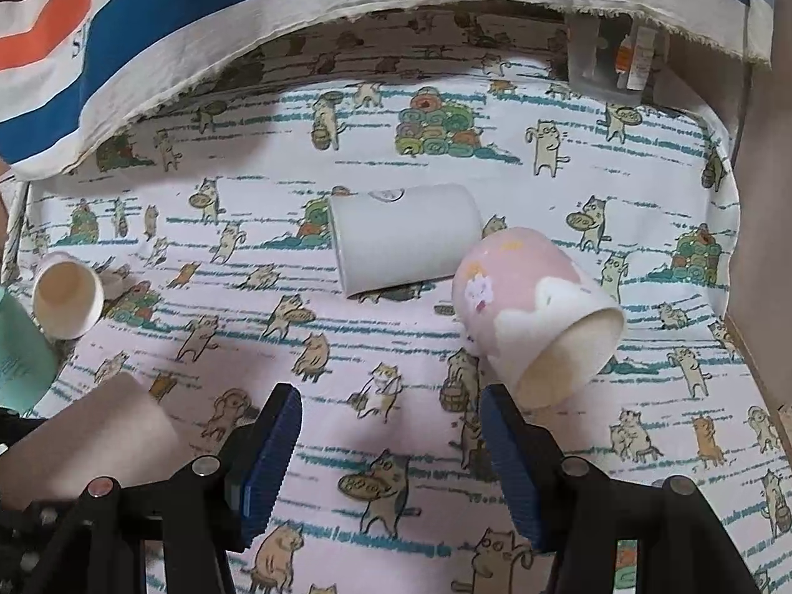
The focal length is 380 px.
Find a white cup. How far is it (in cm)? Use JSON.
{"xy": [416, 233], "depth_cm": 27.5}
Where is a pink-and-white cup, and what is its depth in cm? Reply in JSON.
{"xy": [541, 319], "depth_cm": 18.2}
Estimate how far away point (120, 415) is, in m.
0.137
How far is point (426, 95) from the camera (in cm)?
29.5
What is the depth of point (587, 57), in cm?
25.0
